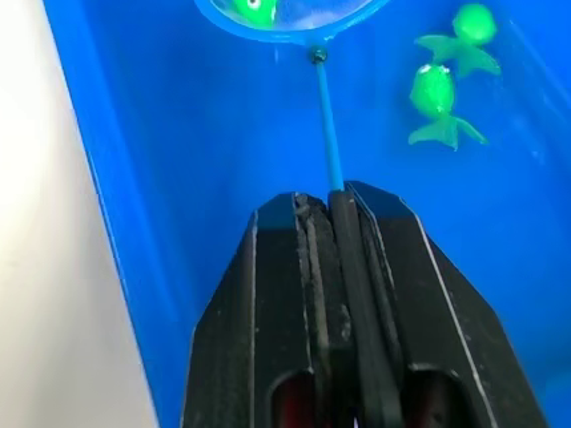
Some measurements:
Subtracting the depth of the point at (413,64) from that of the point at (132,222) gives -8.3 cm.
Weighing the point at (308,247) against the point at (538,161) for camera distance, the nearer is the point at (308,247).
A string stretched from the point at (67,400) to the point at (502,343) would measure 16.1 cm.
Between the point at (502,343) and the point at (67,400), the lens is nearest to the point at (502,343).
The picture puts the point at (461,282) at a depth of 6.6 cm.
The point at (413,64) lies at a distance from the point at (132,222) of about 14.1 cm.
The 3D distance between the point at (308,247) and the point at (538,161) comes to 17.0 cm.
